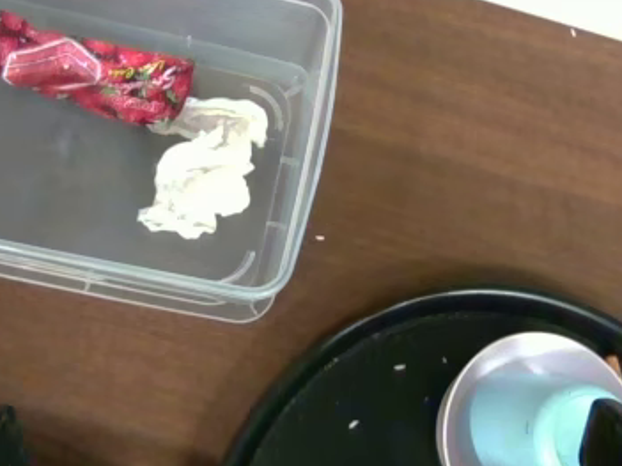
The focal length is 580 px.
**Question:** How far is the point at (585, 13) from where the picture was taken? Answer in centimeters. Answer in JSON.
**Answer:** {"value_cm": 45.9}

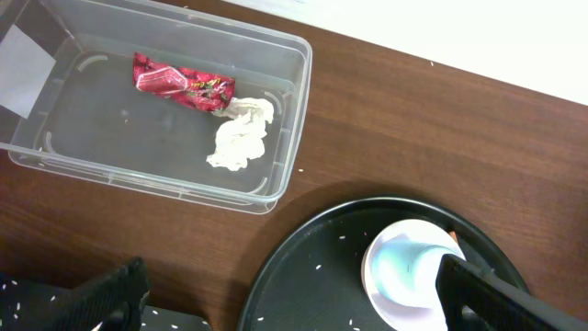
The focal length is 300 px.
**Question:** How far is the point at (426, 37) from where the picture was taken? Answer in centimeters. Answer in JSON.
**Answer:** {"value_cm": 43.6}

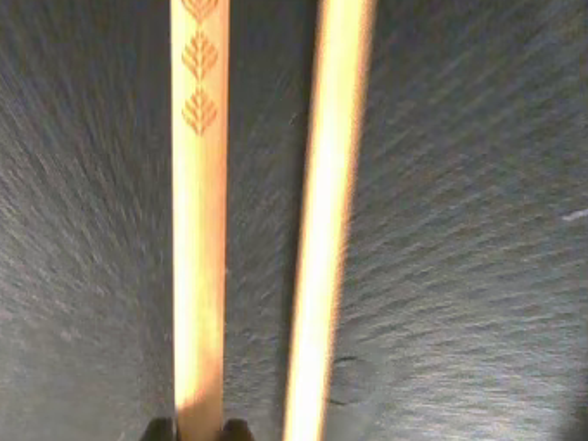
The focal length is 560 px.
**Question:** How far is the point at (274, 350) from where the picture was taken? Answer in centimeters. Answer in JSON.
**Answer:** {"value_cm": 13.2}

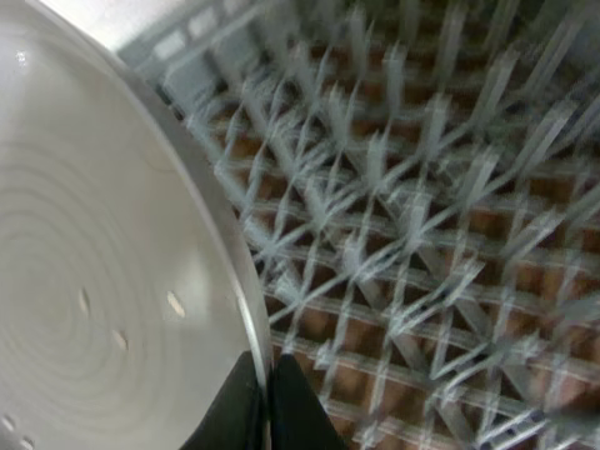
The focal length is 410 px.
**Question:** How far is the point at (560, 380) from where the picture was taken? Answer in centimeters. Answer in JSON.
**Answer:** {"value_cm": 30.7}

